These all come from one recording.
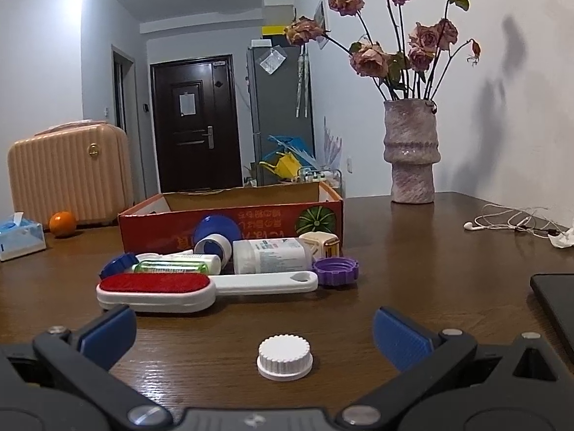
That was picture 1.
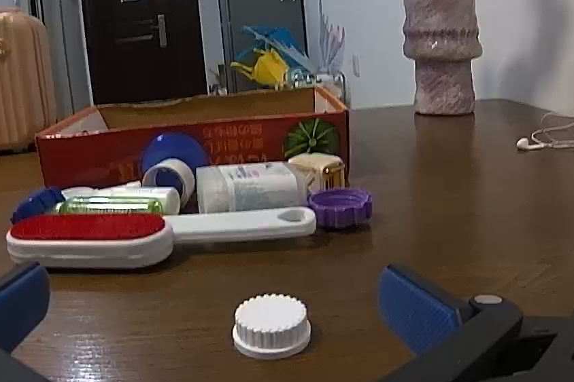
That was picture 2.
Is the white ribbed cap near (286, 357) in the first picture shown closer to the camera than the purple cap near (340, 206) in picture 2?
Yes

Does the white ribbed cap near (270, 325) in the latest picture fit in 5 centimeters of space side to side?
Yes

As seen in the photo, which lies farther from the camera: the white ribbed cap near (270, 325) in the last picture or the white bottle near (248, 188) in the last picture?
The white bottle

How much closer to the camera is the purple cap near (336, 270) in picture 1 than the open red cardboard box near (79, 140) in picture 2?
13.2 centimeters

